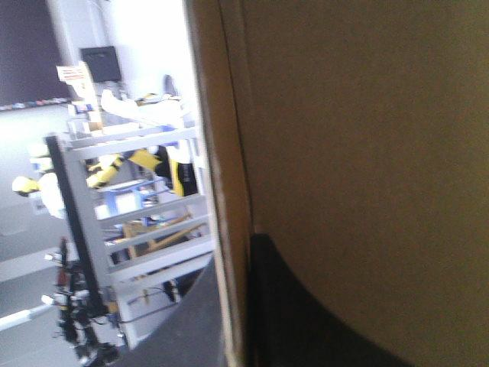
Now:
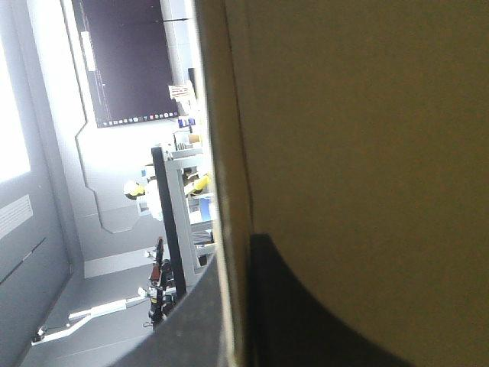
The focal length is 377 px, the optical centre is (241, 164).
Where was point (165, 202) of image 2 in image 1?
[67, 198]
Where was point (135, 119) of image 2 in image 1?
[20, 105]
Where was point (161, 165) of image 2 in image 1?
[59, 156]
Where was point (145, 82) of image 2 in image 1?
[28, 63]
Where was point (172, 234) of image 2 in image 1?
[79, 232]
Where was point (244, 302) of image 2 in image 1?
on the gripper
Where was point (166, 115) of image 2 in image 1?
[56, 100]
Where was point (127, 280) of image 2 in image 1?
[25, 289]
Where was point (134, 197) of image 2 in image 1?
[27, 194]
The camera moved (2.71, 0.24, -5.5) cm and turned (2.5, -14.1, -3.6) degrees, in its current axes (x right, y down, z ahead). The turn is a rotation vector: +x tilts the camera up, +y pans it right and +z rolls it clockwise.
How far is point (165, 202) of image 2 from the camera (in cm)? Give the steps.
Same point in image 1: (67, 198)
Lens distortion: small
With the camera's turn undone = (67, 198) rotated by (-2.5, 14.1, 3.6) degrees = (167, 204)
Disparity in x = 167 - 165 = 2 px, too small to triangulate
Estimated depth ~ 166.8 cm
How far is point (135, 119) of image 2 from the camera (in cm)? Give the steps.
Same point in image 1: (20, 105)
Lens distortion: small
With the camera's turn undone = (20, 105) rotated by (-2.5, 14.1, 3.6) degrees = (135, 117)
Disparity in y = 117 - 119 = -2 px, too small to triangulate
Estimated depth ~ 435.7 cm
